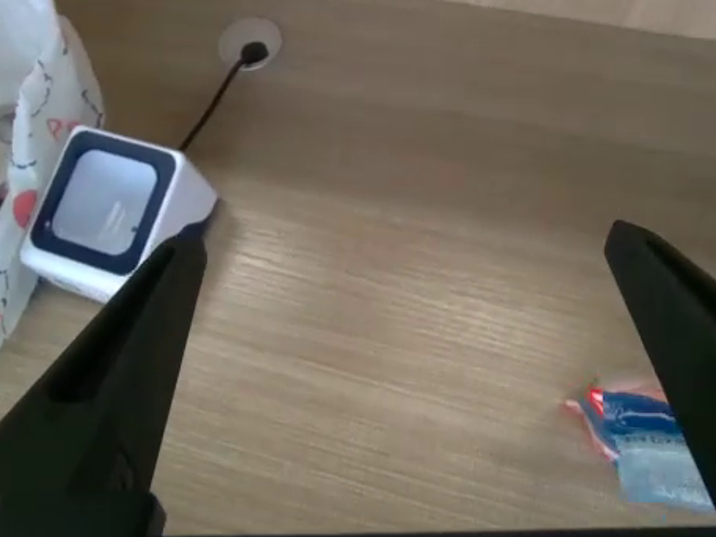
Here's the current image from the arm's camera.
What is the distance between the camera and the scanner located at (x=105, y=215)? Its depth is about 35.1 cm.
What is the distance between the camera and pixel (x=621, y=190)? Its depth is about 40.8 cm.
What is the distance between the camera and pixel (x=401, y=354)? Its depth is about 37.1 cm.
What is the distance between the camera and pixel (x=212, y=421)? Its depth is about 36.0 cm.
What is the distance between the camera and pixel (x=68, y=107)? Its depth is about 39.4 cm.
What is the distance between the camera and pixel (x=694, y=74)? Its depth is about 43.8 cm.
